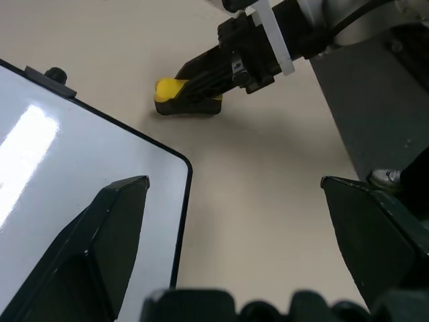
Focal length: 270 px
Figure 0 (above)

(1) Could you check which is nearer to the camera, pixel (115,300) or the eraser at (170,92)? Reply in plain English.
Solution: Comparing pixel (115,300) with the eraser at (170,92), the nearer to the camera is pixel (115,300).
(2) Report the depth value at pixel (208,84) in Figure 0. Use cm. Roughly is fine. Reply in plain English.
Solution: Pixel (208,84) in Figure 0 is at a depth of 23 centimeters.
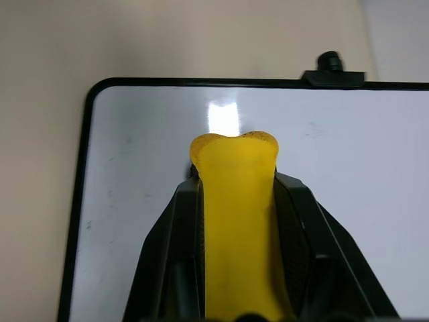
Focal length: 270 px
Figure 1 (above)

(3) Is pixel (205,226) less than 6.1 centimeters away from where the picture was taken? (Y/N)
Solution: N
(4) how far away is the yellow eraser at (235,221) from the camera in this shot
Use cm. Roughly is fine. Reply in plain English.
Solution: Looking through the camera, the yellow eraser at (235,221) is about 9 centimeters away.
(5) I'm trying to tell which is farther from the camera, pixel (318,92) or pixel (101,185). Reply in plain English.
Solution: Between pixel (101,185) and pixel (318,92), the one that lies farther from the camera is pixel (318,92).
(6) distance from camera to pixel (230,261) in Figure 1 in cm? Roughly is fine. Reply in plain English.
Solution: The range from the camera to pixel (230,261) in Figure 1 is 8 centimeters.
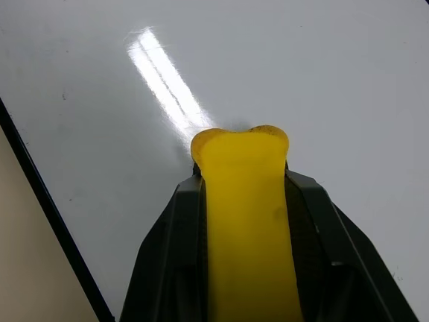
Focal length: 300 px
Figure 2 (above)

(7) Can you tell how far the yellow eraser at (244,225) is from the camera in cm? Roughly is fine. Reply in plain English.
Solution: From where the picture was taken, the yellow eraser at (244,225) is about 8 centimeters away.
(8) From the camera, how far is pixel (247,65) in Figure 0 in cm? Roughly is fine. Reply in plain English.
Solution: The camera's distance to pixel (247,65) in Figure 0 comes out to 22 centimeters.
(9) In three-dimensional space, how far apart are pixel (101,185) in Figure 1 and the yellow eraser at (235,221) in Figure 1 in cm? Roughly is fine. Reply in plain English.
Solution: The vector from pixel (101,185) in Figure 1 to the yellow eraser at (235,221) in Figure 1 has a length of 6 centimeters.
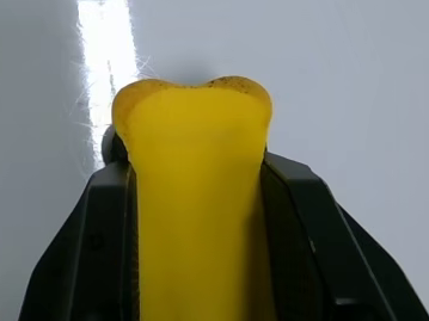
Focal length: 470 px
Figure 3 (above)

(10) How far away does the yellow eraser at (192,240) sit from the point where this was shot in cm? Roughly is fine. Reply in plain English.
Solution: From where the picture was taken, the yellow eraser at (192,240) is about 9 centimeters away.
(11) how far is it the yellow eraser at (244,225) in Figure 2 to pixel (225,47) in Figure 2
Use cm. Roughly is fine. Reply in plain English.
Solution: Measured in 3D, the distance from the yellow eraser at (244,225) in Figure 2 to pixel (225,47) in Figure 2 is 7 centimeters.
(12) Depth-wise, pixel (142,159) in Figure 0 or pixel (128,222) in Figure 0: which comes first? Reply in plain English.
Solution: Out of pixel (142,159) in Figure 0 and pixel (128,222) in Figure 0, closest to the camera is pixel (128,222) in Figure 0.
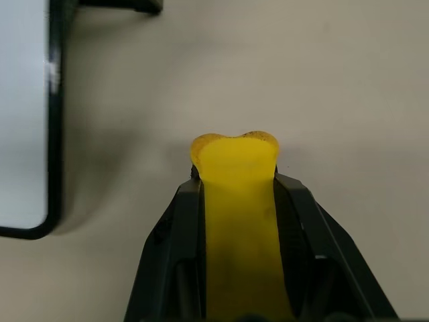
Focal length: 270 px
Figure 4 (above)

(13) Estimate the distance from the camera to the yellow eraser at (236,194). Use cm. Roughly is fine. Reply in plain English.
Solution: In this image, the depth of the yellow eraser at (236,194) is roughly 9 centimeters.
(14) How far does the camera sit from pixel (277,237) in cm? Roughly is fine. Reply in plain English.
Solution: The camera sees pixel (277,237) at a depth of 9 centimeters.
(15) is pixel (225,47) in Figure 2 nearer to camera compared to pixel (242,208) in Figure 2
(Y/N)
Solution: N
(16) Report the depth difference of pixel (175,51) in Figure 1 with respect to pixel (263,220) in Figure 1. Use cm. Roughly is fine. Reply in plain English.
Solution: The range offset of pixel (175,51) in Figure 1 beyond pixel (263,220) in Figure 1 is 6 centimeters.
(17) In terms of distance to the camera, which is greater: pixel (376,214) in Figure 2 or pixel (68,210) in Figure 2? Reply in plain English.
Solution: Between pixel (68,210) in Figure 2 and pixel (376,214) in Figure 2, the one that lies farther from the camera is pixel (376,214) in Figure 2.
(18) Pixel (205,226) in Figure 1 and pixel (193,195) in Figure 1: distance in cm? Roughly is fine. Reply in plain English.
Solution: The direct distance between pixel (205,226) in Figure 1 and pixel (193,195) in Figure 1 works out to 1 centimeter.
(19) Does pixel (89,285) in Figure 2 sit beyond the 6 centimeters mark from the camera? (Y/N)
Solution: Y
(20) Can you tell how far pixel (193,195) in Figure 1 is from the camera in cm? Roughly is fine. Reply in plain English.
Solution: The camera depth at pixel (193,195) in Figure 1 is 8 centimeters.
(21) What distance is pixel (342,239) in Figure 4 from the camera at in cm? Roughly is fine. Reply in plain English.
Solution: Pixel (342,239) in Figure 4 has a depth from the camera of 7 centimeters.
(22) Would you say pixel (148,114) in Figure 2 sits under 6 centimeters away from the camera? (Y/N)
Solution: N
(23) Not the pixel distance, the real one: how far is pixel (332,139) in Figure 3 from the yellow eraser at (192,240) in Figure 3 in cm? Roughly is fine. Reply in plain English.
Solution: The Euclidean distance from pixel (332,139) in Figure 3 to the yellow eraser at (192,240) in Figure 3 measures 5 centimeters.
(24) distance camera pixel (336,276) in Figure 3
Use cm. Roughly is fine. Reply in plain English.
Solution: In camera coordinates, pixel (336,276) in Figure 3 has a depth of 7 centimeters.
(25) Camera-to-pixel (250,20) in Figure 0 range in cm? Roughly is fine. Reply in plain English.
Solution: The depth of pixel (250,20) in Figure 0 is 21 centimeters.
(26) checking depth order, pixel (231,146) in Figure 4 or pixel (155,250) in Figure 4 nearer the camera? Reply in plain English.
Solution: Of pixel (231,146) in Figure 4 and pixel (155,250) in Figure 4, the camera is closer to pixel (155,250) in Figure 4.
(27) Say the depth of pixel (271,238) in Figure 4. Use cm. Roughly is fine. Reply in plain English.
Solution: By my estimate, pixel (271,238) in Figure 4 is 9 centimeters from the camera.
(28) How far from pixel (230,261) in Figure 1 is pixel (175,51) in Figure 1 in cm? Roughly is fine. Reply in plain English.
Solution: The direct distance between pixel (175,51) in Figure 1 and pixel (230,261) in Figure 1 works out to 11 centimeters.
